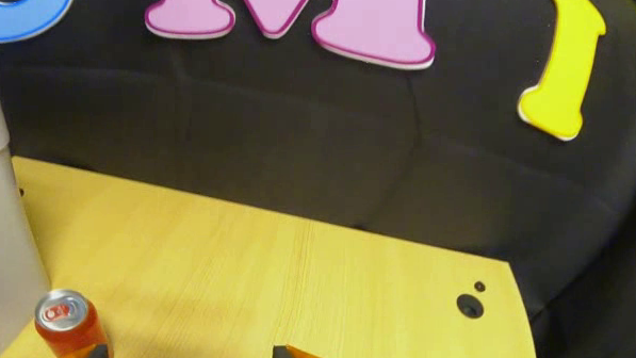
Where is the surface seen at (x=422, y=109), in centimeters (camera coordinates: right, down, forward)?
(16.7, -11.8, 49.6)

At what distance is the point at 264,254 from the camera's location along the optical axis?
0.513 meters

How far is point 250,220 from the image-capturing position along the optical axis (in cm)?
57.1

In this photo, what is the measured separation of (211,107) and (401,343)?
486mm

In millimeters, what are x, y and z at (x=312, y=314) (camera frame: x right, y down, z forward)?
(4, 212, 448)

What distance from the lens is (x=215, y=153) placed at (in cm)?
52.9

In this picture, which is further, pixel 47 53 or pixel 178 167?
pixel 178 167

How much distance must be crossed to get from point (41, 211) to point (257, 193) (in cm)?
38.1

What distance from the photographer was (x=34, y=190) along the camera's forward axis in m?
0.451

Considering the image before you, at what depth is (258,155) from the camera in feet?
1.759

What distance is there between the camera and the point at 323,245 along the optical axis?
1.892 feet

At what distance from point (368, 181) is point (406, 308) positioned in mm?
242

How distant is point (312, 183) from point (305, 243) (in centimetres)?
11.3

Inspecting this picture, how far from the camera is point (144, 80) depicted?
43.8 centimetres

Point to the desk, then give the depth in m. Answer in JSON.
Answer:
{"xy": [304, 270], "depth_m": 0.515}

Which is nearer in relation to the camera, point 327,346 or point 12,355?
point 12,355

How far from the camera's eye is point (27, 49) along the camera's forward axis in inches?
13.34

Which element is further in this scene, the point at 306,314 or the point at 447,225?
the point at 447,225

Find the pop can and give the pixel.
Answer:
(65,320)
